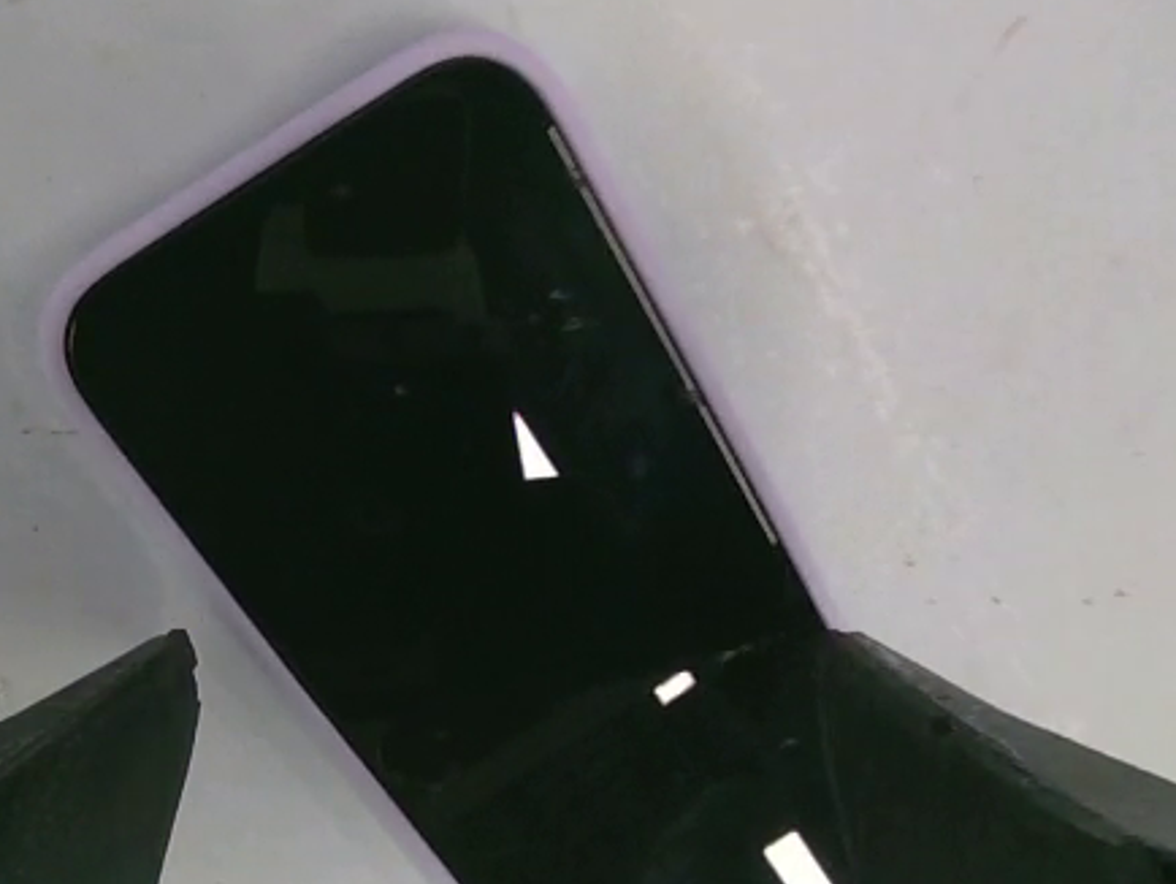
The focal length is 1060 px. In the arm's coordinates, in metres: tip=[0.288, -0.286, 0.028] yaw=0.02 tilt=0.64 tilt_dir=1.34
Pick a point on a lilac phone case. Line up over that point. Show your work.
Lilac phone case: pixel (451, 521)
Going straight down, the gripper lands at: (497, 642)
Offset right in the image: about -0.007 m
Offset up in the image: about 0.019 m
Image right, in the arm's axes = (cos(yaw), sin(yaw)) = (cos(0.02), sin(0.02)) = (1.000, 0.020)
Image up, in the arm's axes = (-sin(yaw), cos(yaw)) = (-0.020, 1.000)
Move = offset right * image right + offset up * image up = -0.007 * (1.000, 0.020) + 0.019 * (-0.020, 1.000) = (-0.007, 0.019) m
Target = tip + move = (0.288, -0.286) + (-0.007, 0.019) = (0.281, -0.267) m
Distance to move = sqrt((-0.007)^2 + 0.019^2) = 0.02025 m
Lined up before moving (within 0.02 m)? 0.02025 >= 0.02, so no
